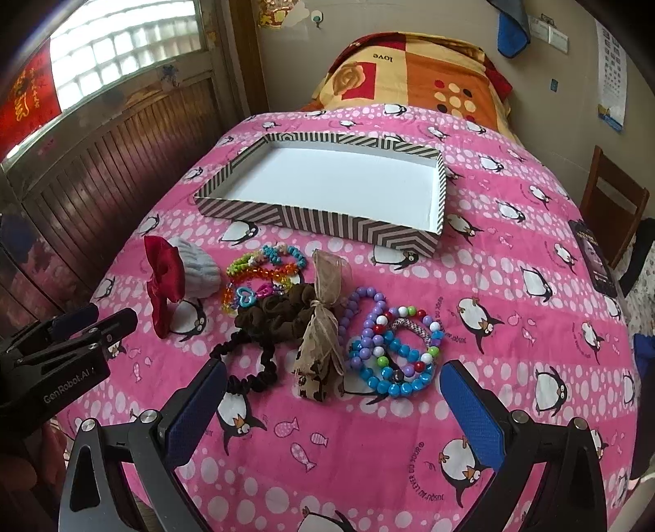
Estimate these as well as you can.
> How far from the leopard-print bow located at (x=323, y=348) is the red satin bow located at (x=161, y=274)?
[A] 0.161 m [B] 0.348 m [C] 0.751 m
[A] 0.161 m
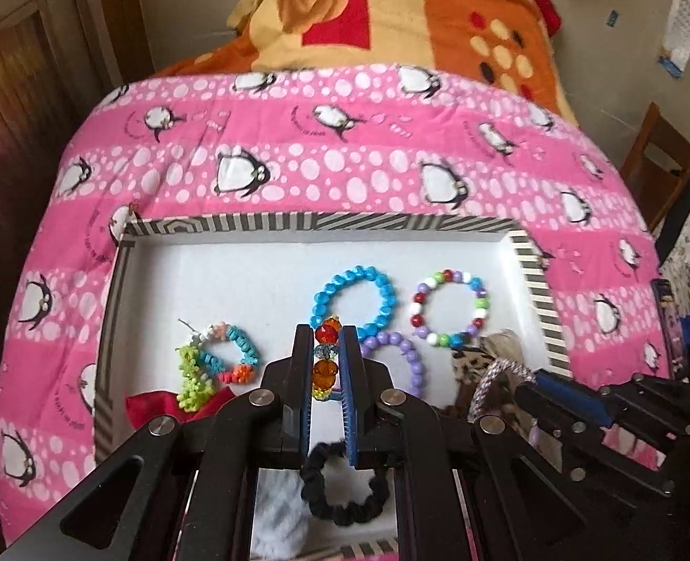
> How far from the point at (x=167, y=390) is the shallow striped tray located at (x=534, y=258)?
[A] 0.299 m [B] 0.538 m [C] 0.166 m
[A] 0.299 m
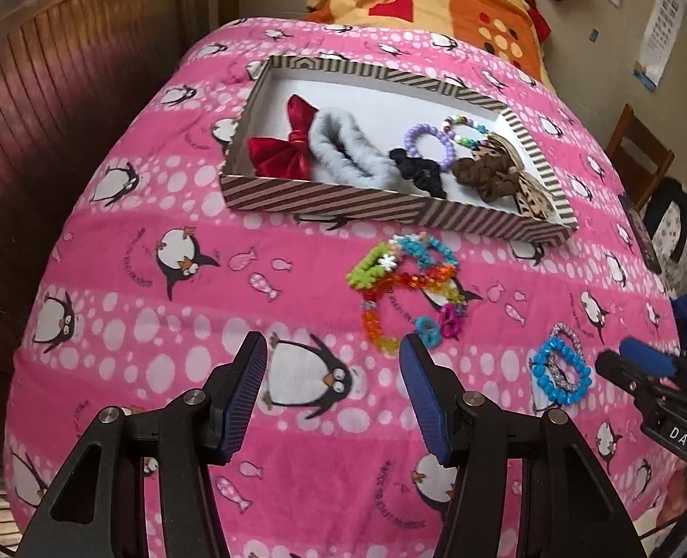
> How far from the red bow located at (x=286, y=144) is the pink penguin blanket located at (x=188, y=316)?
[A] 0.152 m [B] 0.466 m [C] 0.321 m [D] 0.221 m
[A] 0.152 m
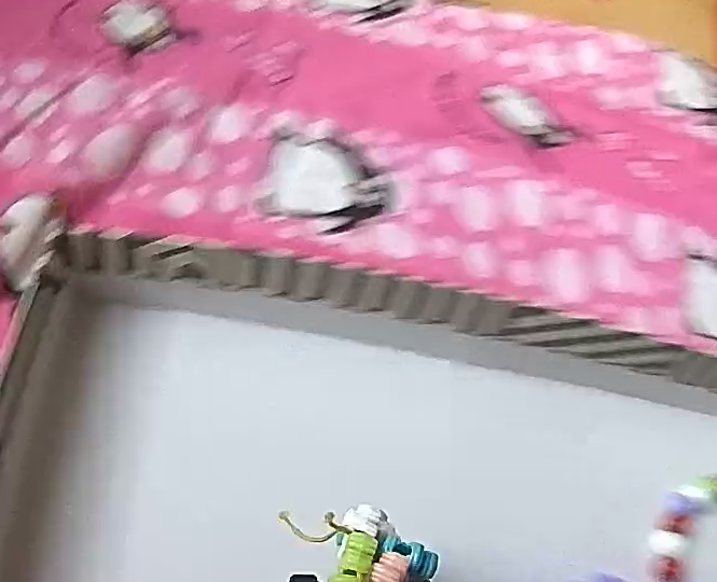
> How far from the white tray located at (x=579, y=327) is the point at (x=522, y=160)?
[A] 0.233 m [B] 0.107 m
[B] 0.107 m
